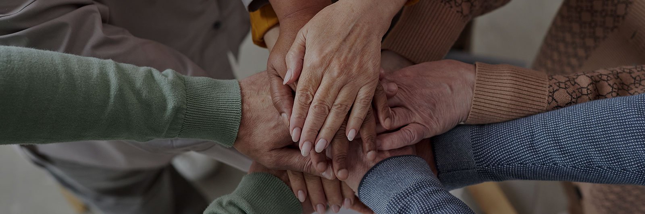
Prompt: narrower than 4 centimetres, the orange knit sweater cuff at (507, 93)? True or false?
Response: False

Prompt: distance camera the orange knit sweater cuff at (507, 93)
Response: 67.6 centimetres

